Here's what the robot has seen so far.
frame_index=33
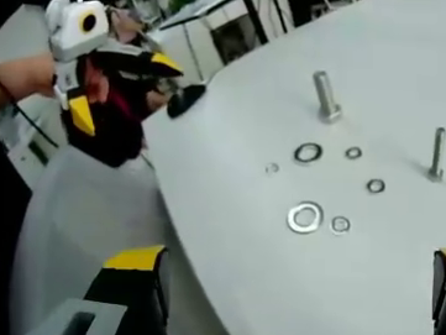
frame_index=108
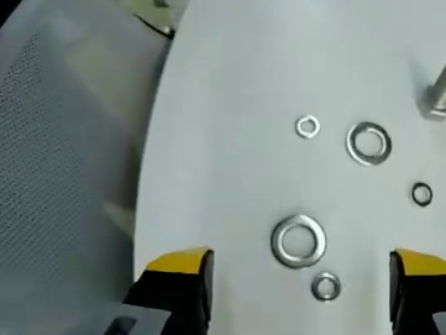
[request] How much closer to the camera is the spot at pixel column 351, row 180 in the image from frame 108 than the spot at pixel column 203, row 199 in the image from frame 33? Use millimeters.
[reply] 162 millimeters
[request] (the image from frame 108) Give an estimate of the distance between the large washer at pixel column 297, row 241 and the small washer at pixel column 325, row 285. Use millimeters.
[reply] 35 millimeters
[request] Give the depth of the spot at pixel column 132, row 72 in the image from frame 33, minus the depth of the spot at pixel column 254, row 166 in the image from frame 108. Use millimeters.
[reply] 145 millimeters
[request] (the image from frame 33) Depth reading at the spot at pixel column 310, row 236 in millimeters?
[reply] 220 millimeters
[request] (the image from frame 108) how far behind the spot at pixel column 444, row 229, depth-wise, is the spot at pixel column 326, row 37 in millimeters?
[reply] 86 millimeters
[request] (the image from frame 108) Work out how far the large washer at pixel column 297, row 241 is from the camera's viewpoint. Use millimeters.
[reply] 159 millimeters
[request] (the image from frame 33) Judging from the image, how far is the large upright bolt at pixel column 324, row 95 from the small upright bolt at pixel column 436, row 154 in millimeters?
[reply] 159 millimeters
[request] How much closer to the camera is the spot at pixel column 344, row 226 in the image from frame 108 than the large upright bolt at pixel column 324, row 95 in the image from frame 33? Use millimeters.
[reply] 142 millimeters
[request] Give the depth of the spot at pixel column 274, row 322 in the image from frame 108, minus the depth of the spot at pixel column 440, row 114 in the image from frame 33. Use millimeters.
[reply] -80 millimeters
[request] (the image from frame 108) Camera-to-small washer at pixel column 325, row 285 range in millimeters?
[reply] 143 millimeters
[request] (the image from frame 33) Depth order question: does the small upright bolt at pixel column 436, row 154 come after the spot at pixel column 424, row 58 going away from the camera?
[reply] No
